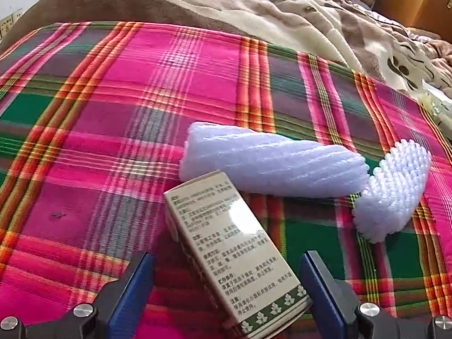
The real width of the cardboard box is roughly 3.1cm.
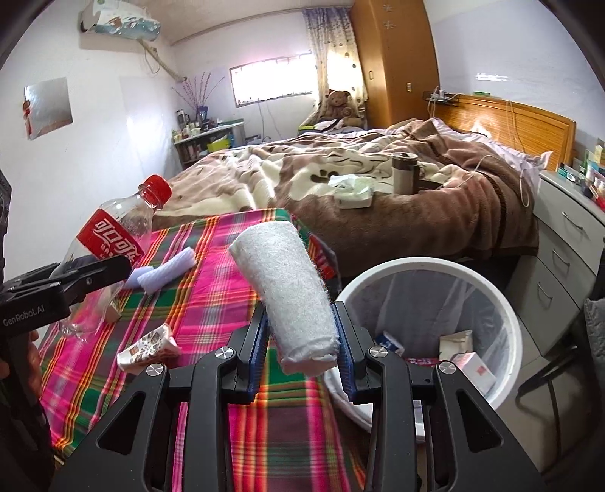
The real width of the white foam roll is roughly 3.1cm.
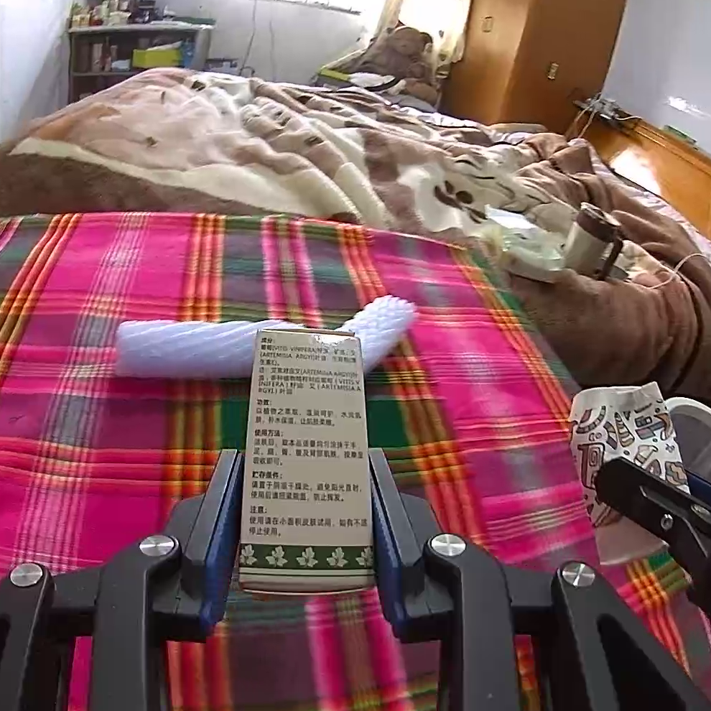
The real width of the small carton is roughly 2.9cm.
